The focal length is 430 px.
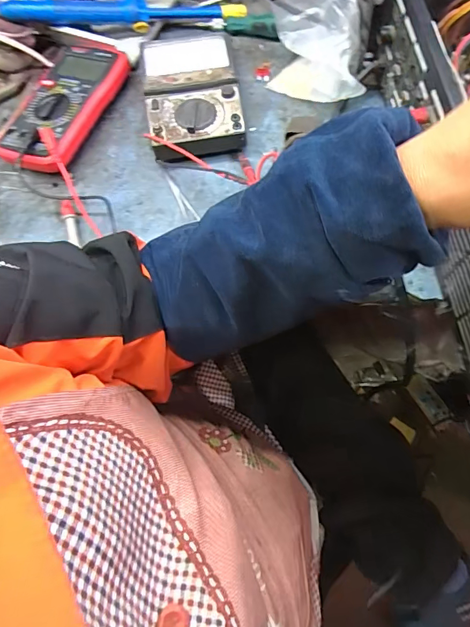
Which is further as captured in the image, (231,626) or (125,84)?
(125,84)

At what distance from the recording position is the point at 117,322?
306 millimetres

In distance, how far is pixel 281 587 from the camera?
1.180 feet

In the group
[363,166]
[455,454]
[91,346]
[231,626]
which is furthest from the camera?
[455,454]

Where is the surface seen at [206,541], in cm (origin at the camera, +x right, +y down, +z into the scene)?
(-1.5, 13.1, 28.4)

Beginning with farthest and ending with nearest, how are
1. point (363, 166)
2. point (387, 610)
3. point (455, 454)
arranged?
point (455, 454) → point (387, 610) → point (363, 166)

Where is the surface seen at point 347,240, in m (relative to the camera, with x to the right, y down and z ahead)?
(0.063, -0.041, 0.230)

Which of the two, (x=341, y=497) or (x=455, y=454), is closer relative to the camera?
(x=341, y=497)

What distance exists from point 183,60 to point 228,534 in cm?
51.9

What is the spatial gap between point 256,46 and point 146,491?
1.822ft

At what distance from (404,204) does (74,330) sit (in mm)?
211

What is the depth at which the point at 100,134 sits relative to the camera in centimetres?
52.8

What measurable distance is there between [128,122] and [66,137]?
0.280 feet

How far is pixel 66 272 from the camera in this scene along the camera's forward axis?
0.297 m

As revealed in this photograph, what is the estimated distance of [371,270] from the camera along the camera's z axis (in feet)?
0.827

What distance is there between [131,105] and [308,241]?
1.363ft

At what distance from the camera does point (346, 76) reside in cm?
43.9

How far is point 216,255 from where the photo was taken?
292 mm

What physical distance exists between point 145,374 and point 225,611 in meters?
0.159

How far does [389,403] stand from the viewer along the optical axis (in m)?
1.168

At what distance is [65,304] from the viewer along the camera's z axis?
0.283m

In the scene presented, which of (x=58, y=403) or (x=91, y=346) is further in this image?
(x=91, y=346)

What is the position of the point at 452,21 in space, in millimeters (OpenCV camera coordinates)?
(239, -322, 408)
